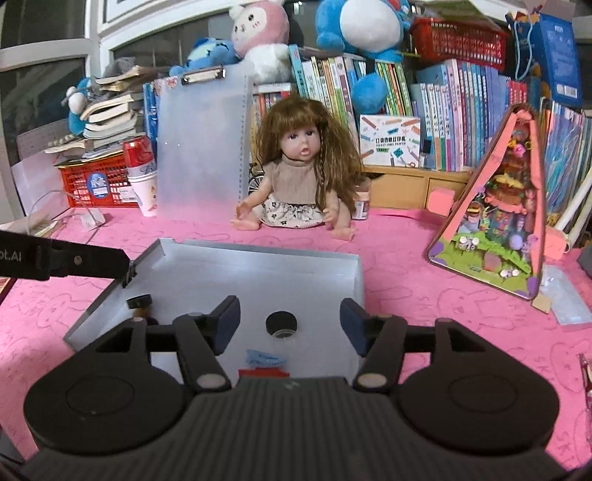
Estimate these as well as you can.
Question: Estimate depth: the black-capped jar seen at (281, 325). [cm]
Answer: The camera is separated from the black-capped jar seen at (281, 325) by 28.3 cm.

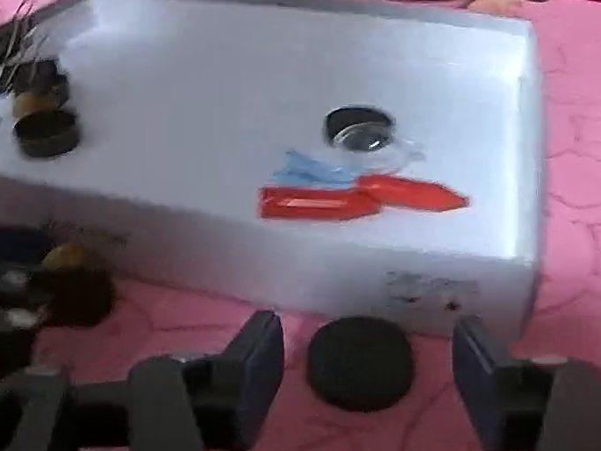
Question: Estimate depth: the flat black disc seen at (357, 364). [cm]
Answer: The camera is separated from the flat black disc seen at (357, 364) by 19.1 cm.

